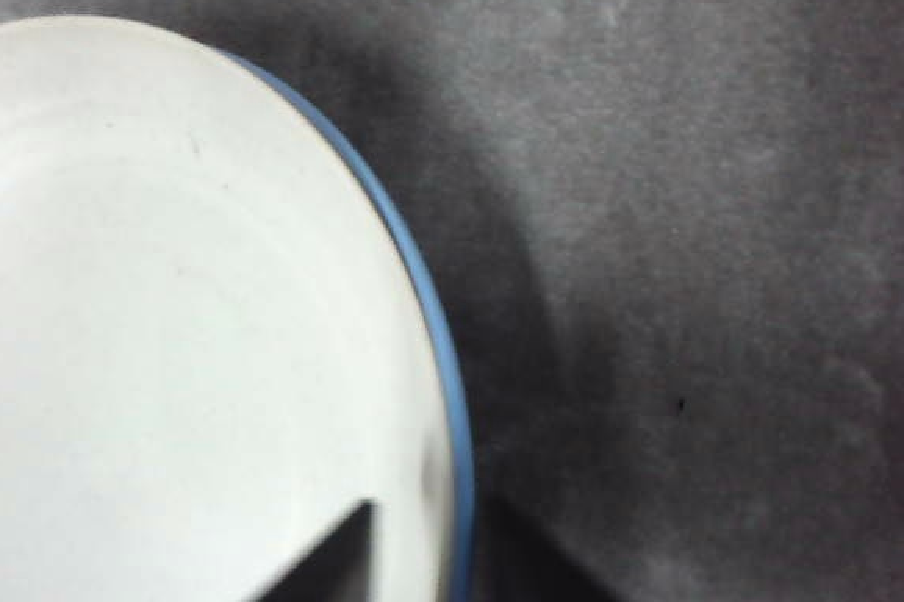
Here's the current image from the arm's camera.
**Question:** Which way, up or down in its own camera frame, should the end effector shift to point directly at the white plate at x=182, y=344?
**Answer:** up

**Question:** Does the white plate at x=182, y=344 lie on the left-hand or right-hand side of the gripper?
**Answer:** left

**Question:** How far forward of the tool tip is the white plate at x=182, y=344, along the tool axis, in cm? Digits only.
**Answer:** 4.6

